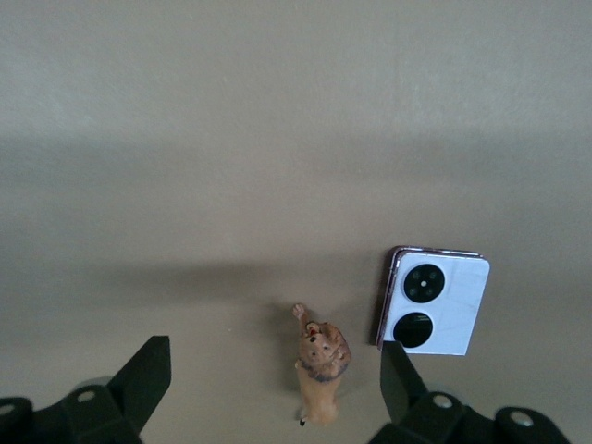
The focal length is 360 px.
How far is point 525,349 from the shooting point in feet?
1.002

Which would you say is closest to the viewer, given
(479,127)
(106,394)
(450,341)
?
(106,394)

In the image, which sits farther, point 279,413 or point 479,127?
point 279,413

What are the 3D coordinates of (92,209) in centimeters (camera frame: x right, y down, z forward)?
(-14.1, -1.1, 24.4)

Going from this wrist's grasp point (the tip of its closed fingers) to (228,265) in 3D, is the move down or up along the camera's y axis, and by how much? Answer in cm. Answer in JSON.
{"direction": "up", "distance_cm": 3.3}

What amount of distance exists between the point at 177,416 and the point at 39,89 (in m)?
0.261

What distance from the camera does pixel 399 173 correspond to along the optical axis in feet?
0.836

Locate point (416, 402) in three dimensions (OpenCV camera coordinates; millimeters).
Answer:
(36, 54, 109)

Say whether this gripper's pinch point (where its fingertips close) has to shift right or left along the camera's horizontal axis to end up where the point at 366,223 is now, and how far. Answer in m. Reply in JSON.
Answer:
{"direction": "right", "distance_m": 0.060}

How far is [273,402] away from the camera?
0.980 feet

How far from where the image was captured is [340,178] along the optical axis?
0.252 m

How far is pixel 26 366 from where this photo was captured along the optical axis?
271 millimetres

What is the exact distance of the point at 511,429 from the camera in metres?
0.092

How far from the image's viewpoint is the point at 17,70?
218 millimetres

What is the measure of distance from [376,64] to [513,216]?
6.09 inches

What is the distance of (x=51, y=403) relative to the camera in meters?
0.280

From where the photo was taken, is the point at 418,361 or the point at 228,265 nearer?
the point at 228,265

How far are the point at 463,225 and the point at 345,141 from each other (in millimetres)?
111

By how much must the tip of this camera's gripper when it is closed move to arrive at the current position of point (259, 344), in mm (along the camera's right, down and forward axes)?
(-21, 31, 118)

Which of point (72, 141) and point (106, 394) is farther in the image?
point (72, 141)

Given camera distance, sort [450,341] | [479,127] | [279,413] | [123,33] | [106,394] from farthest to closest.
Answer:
[279,413]
[450,341]
[479,127]
[123,33]
[106,394]

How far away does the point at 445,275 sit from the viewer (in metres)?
0.263

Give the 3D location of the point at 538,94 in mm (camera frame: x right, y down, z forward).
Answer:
(168, -92, 248)

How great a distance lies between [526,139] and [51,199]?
0.334 meters

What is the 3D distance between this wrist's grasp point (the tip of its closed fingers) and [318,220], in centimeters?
11.8

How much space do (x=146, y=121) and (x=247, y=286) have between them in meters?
0.133

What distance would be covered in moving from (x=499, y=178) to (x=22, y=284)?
1.161 feet
